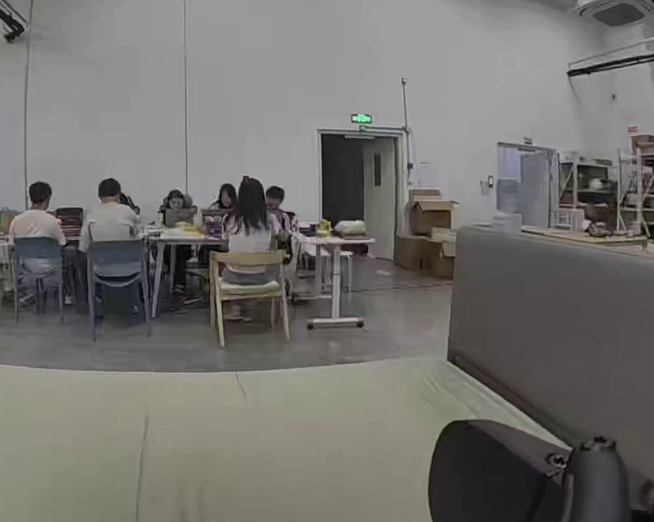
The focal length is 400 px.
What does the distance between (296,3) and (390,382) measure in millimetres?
6439

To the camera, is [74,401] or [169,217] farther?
[169,217]

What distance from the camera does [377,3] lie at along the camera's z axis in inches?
246.63

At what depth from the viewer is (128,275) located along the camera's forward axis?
2.88 meters

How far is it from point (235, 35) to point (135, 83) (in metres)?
1.77

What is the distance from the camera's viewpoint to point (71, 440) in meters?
0.82

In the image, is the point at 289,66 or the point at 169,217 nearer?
the point at 169,217

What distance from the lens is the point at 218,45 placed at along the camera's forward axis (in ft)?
18.06

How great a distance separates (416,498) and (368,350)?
223.7cm

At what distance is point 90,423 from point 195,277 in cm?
382.7

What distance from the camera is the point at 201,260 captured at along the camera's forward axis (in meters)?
4.66

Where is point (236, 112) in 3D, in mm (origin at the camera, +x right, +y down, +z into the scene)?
(-1310, -2268, 5771)

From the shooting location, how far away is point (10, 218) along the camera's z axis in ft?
10.90

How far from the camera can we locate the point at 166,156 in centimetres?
552.3

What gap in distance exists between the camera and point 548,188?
27.766 feet

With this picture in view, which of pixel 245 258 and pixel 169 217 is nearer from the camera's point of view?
pixel 245 258

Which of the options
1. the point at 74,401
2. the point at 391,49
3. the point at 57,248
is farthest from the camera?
the point at 391,49

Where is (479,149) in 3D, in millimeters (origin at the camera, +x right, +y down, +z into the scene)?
(3016, -2029, 7355)

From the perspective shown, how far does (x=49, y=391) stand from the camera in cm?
103.4

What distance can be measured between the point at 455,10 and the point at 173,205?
259.56 inches

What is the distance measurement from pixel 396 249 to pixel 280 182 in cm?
226.0

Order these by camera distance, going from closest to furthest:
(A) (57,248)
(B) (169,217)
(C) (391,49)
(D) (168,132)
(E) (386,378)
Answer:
(E) (386,378)
(A) (57,248)
(B) (169,217)
(D) (168,132)
(C) (391,49)

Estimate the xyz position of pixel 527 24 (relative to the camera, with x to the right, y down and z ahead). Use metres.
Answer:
(4.831, -4.938, 7.473)
